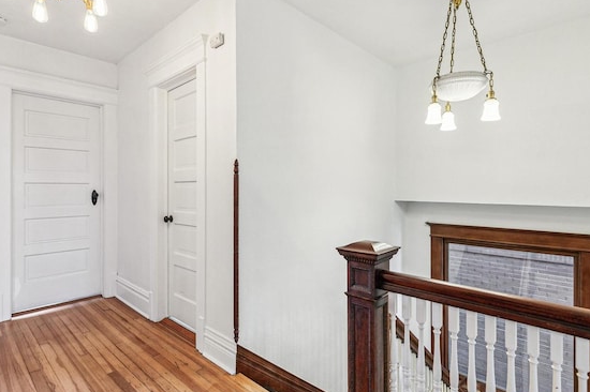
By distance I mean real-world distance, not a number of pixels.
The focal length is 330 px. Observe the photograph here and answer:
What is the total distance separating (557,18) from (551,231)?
1.93m

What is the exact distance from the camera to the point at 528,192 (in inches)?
125

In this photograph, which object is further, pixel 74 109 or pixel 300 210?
pixel 74 109

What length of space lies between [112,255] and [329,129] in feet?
8.83

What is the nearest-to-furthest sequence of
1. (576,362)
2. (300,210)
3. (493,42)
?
(576,362), (300,210), (493,42)

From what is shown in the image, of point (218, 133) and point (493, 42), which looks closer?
point (218, 133)

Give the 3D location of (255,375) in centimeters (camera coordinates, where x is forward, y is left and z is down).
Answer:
(211, 24, 112)

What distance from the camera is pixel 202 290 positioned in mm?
2478

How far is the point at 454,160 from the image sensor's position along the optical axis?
3.64 m

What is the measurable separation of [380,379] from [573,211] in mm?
2873

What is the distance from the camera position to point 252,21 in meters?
2.26

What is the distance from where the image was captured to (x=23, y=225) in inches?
125

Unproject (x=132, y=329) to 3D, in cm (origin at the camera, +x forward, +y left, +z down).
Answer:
(281, 136, 111)

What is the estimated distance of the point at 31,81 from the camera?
10.1 feet

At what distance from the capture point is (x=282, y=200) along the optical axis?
2502mm

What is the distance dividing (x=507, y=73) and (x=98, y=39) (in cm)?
393

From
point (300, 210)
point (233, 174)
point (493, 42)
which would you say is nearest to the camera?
point (233, 174)

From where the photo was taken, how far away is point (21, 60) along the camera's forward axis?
10.0 feet

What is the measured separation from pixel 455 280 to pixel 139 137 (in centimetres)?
378

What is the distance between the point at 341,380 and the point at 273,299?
46.9 inches

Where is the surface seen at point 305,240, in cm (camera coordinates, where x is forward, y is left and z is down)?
(272, -8, 36)

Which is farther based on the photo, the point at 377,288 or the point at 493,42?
the point at 493,42

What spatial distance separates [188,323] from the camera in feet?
9.29
